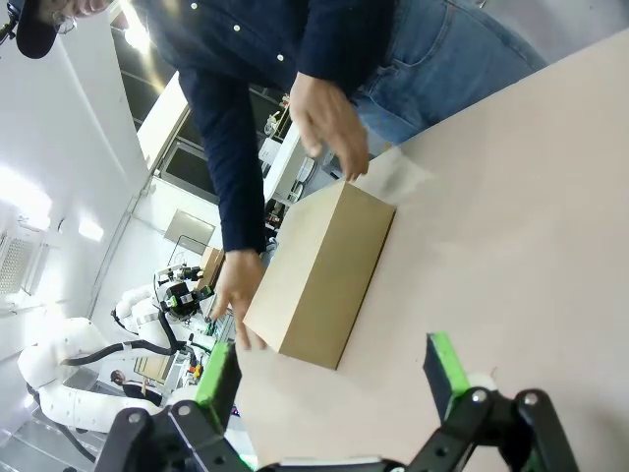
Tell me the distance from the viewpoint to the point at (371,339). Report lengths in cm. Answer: 41 centimeters
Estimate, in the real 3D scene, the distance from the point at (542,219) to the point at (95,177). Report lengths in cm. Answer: 430 centimeters
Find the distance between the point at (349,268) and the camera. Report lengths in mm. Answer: 466 millimeters
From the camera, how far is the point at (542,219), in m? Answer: 0.25 meters
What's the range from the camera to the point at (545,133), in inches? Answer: 11 inches
